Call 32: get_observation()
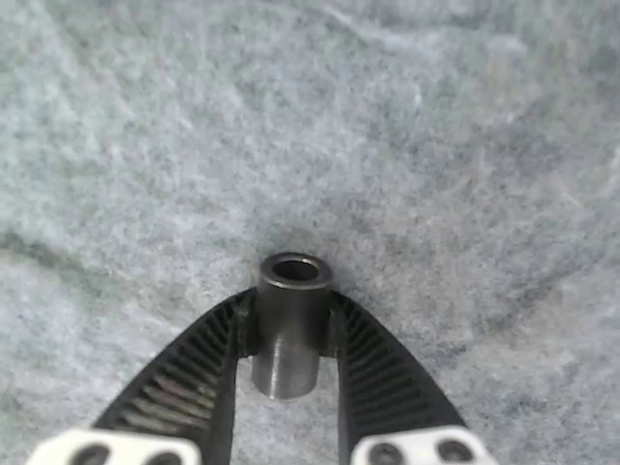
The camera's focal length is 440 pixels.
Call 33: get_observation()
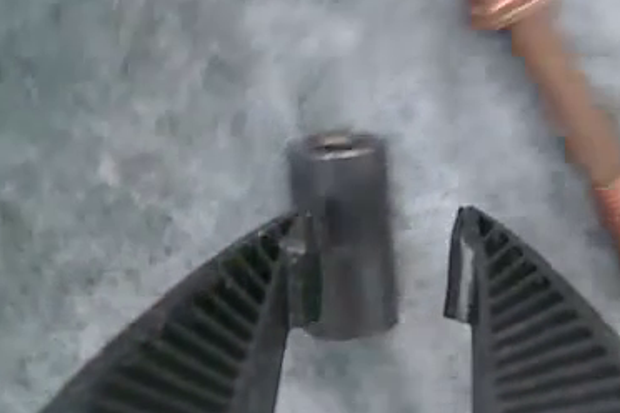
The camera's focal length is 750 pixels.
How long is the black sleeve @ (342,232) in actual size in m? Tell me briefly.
At full length, the black sleeve @ (342,232) measures close to 0.035 meters.
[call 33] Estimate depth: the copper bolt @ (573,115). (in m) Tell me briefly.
The distance between the lens and the copper bolt @ (573,115) is 0.138 meters.
